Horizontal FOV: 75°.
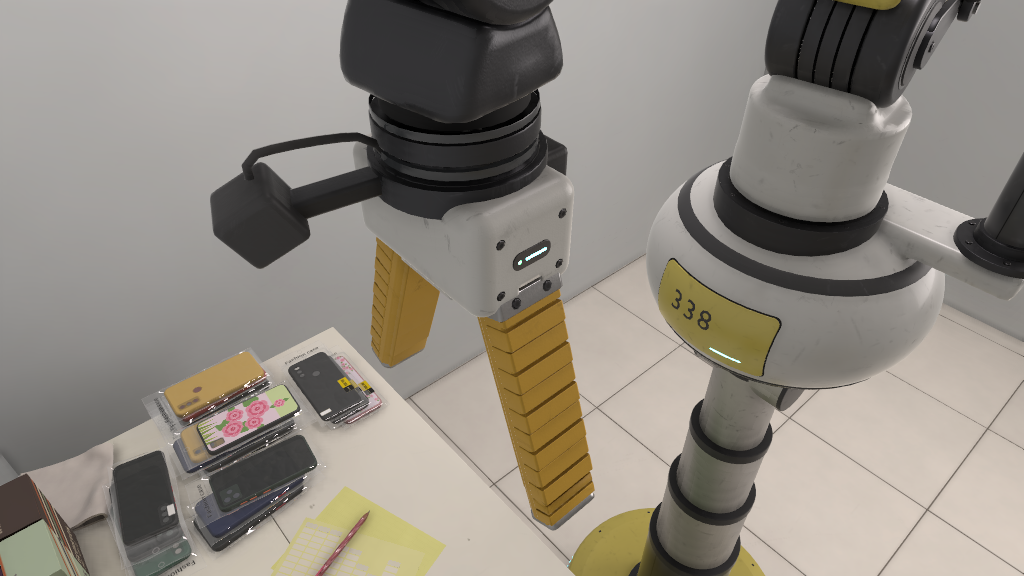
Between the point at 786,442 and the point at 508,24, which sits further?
the point at 786,442

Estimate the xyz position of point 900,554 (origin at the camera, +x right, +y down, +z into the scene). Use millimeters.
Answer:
(1023, 702, 1765)

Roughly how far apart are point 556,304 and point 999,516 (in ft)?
7.061

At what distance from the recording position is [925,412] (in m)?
2.130

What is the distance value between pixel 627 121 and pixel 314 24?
1.177 metres

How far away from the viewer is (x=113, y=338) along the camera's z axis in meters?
1.395

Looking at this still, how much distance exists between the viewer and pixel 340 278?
5.674 ft

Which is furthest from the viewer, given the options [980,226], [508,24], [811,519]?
[811,519]

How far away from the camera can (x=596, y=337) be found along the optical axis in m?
2.386

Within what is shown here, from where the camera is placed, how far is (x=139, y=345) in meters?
1.443

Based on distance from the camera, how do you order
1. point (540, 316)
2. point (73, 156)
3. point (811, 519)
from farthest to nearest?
point (811, 519) → point (73, 156) → point (540, 316)

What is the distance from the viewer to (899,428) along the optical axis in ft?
6.828

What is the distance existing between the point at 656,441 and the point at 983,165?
1.444 m

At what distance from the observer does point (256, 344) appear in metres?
1.653

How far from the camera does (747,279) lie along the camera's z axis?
699 mm

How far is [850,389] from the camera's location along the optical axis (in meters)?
2.203

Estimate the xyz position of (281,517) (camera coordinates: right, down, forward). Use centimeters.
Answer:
(-36.7, 36.6, 106.8)

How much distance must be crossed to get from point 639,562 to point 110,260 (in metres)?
1.254

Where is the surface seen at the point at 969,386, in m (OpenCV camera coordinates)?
(1.513, 0.326, 2.215)

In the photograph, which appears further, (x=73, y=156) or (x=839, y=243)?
(x=73, y=156)

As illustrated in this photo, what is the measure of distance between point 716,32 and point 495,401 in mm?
1474

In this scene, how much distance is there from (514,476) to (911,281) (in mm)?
1429

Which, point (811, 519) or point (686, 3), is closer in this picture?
point (811, 519)
